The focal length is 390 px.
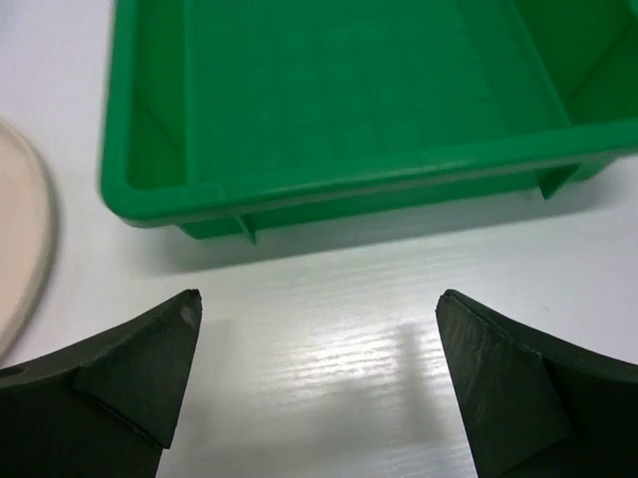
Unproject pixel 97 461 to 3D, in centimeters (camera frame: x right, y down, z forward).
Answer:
(-4.8, 4.6, 8.2)

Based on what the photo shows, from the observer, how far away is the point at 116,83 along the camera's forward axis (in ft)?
0.55

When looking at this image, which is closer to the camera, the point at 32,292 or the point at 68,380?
the point at 68,380

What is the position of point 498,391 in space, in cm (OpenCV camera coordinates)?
(4.4, 3.8, 9.9)

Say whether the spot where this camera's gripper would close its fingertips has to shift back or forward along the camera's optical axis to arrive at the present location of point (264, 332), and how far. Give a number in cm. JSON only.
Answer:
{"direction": "forward", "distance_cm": 3.2}

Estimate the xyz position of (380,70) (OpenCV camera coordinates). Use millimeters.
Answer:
(33, -105, 236)

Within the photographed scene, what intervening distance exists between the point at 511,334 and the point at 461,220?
108mm

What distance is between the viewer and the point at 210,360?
177mm

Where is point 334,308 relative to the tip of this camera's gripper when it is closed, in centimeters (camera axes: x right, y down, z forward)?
(0.7, 0.9, 3.5)

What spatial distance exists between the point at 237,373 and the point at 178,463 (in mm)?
42

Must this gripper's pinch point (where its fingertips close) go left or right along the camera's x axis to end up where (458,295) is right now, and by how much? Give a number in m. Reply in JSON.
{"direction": "right", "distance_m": 0.049}

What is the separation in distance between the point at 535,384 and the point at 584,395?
1.6cm

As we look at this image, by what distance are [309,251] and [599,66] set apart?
0.536 ft

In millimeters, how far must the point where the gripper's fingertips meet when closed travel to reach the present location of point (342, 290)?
40

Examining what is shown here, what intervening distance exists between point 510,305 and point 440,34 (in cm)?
17.3

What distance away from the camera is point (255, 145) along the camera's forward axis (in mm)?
218

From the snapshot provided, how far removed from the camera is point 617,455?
0.202 feet

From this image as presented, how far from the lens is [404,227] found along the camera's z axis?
0.649 feet

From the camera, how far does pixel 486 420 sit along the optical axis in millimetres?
107

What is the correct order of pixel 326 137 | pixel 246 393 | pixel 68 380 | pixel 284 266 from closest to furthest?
1. pixel 68 380
2. pixel 246 393
3. pixel 284 266
4. pixel 326 137

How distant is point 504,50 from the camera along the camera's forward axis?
0.24 meters

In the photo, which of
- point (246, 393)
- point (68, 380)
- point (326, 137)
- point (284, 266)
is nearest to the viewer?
point (68, 380)

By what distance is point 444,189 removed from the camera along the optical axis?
7.45 inches

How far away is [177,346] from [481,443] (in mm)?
96

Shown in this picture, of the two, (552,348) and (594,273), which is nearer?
(552,348)

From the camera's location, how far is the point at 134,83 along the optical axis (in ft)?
0.57

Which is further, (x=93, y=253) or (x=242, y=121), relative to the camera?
(x=242, y=121)
